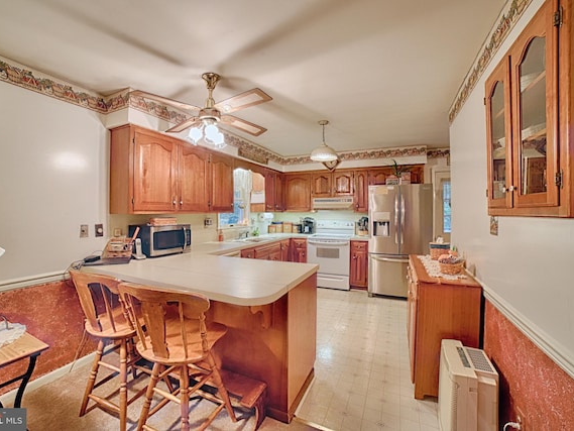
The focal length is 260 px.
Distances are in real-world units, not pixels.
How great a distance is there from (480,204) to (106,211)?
3.08 meters

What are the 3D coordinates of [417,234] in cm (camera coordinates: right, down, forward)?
(195, 29, 398)

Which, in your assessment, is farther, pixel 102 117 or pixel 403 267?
pixel 403 267

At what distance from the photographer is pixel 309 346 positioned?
6.47 ft

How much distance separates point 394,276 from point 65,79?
447cm

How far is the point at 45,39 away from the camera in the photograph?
1606 millimetres

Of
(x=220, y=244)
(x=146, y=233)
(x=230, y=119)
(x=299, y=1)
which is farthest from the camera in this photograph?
(x=220, y=244)

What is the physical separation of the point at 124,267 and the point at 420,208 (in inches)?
151

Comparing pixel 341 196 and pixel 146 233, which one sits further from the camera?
pixel 341 196

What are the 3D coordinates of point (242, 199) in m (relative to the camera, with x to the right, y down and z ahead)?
(-0.78, -0.28, 4.51)

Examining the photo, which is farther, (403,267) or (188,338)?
(403,267)

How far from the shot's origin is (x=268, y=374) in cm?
170

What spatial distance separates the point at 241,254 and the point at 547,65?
3066mm

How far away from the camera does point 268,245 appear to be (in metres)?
4.07

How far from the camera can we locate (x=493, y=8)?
1.42 meters

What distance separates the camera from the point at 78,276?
1.51m

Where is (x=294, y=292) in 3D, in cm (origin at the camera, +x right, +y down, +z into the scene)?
(4, 49, 166)

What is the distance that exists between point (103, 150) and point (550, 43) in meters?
3.02

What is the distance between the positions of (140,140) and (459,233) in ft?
9.83

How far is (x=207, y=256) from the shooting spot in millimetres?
2499

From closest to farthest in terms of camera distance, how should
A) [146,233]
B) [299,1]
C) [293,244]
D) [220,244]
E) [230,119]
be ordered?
1. [299,1]
2. [230,119]
3. [146,233]
4. [220,244]
5. [293,244]

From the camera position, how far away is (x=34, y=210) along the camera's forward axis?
1947 millimetres

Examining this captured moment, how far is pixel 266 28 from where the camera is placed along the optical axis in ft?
5.00
